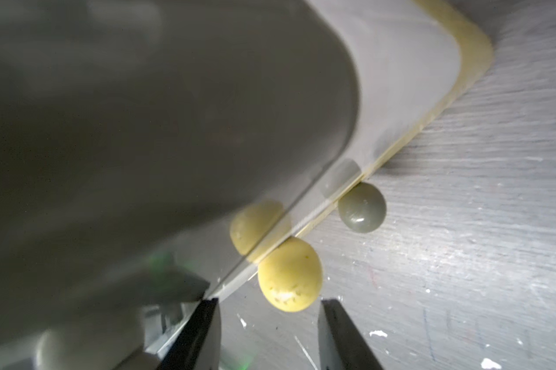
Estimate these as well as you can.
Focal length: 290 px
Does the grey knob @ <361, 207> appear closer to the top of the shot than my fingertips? Yes.
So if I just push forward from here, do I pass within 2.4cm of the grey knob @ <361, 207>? no
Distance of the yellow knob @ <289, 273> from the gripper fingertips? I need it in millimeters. 27mm away.
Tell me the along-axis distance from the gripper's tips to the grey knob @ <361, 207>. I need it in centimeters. 7.5cm.
